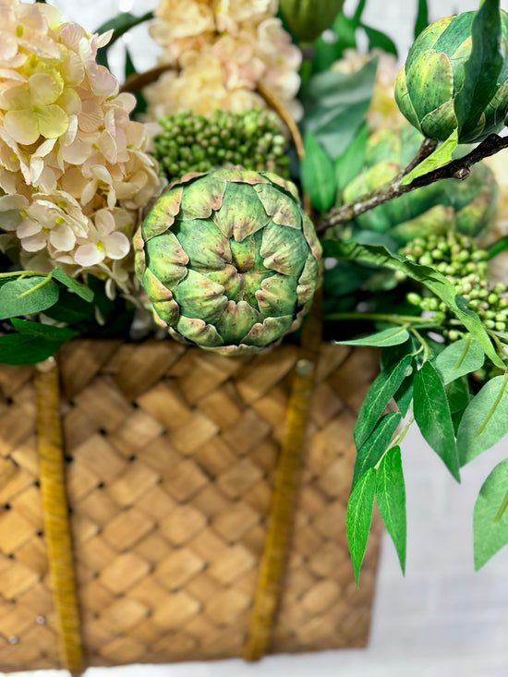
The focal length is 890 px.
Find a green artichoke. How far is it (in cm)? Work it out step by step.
Position in the image: (228, 260)
Edges: (189, 174), (267, 345)
Span in the image = sqrt((267 - 189)^2 + (345 - 174)^2) = 188 px
Actual span: about 9.4 cm
Distance = focal length * actual span / span in the image = 890 * 9.4 / 188 = 44.5 cm
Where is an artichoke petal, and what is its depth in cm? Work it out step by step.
Position in the image: (429, 83)
Edges: (424, 133), (435, 52)
Span in the image = sqrt((435 - 424)^2 + (133 - 52)^2) = 82 px
Actual span: about 3.8 cm
Distance = focal length * actual span / span in the image = 890 * 3.8 / 82 = 41.2 cm
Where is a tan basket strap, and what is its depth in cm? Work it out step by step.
Position in the image: (285, 492)
Edges: (255, 658), (319, 293)
Span in the image = sqrt((319 - 255)^2 + (658 - 293)^2) = 371 px
Actual span: about 23.0 cm
Distance = focal length * actual span / span in the image = 890 * 23.0 / 371 = 55.2 cm
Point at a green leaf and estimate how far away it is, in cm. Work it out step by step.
Position in the image: (393, 500)
Edges: (388, 451), (403, 573)
Span in the image = sqrt((403 - 388)^2 + (573 - 451)^2) = 123 px
Actual span: about 5.7 cm
Distance = focal length * actual span / span in the image = 890 * 5.7 / 123 = 41.2 cm
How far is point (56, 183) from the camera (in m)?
0.45
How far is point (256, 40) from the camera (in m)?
0.55
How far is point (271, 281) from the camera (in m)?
0.44
